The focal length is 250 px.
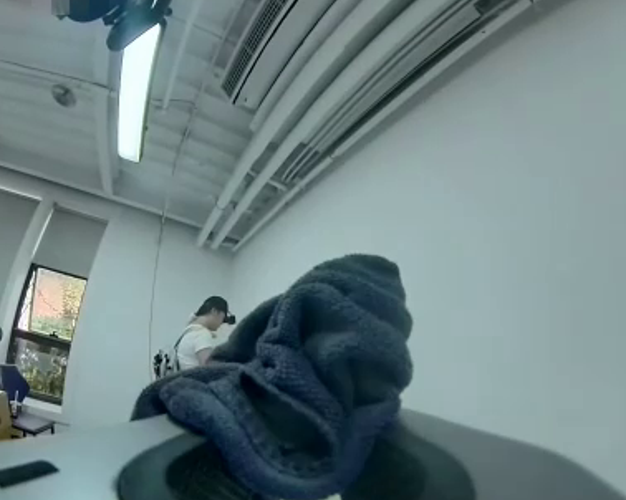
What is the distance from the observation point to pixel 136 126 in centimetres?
139.3

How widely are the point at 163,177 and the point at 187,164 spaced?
1.311 ft

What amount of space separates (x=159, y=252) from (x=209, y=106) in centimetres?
168.4

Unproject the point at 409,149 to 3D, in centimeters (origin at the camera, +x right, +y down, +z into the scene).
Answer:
(45.1, -47.4, 112.1)

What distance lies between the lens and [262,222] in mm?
2293

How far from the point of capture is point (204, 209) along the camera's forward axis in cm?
277.4

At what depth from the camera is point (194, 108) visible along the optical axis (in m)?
1.603

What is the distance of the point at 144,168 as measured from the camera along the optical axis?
84.79 inches

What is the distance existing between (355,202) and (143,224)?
2436 mm

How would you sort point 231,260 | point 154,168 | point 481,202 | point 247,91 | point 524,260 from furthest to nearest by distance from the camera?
point 231,260, point 154,168, point 247,91, point 481,202, point 524,260

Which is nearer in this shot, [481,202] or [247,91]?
[481,202]

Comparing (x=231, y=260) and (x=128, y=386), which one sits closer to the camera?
(x=128, y=386)

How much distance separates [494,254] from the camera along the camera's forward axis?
688mm

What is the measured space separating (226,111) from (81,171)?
6.080 ft

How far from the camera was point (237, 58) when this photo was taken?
1.185 metres

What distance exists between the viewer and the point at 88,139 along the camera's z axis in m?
1.763

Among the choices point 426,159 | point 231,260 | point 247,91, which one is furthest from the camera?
point 231,260

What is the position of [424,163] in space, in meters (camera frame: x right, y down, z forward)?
(0.480, -0.381, 1.030)

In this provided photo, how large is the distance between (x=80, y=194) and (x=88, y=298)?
3.955 feet

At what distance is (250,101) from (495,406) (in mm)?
1810

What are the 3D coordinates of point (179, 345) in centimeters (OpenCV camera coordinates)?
(-82.2, 57.5, 135.8)

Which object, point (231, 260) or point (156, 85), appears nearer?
point (156, 85)

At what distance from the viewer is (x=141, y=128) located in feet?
4.632
